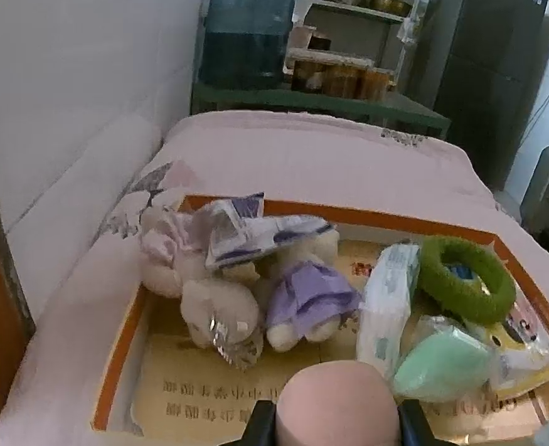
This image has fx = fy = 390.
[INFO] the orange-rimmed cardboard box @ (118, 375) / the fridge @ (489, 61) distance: 95.3in
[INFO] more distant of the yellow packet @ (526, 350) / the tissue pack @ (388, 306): the yellow packet
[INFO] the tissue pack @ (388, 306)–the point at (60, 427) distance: 7.4in
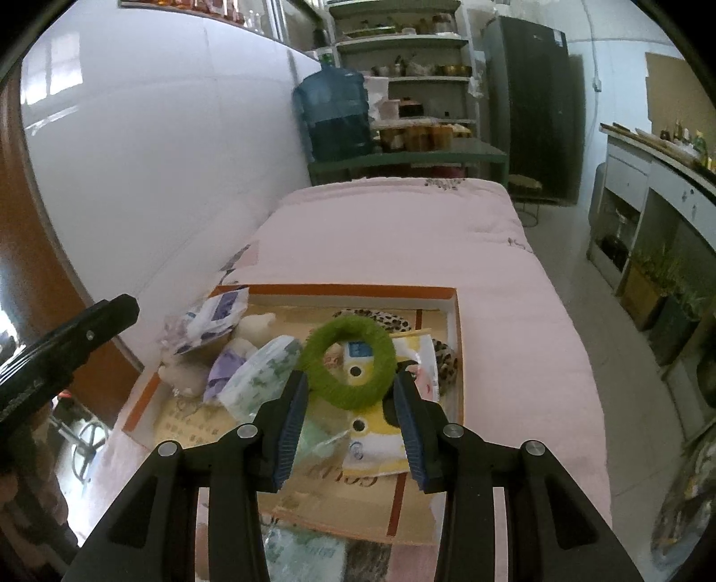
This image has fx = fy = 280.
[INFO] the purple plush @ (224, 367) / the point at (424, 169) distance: 63.0in
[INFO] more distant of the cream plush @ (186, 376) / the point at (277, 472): the cream plush @ (186, 376)
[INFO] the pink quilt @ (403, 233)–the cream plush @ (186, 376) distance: 14.4in
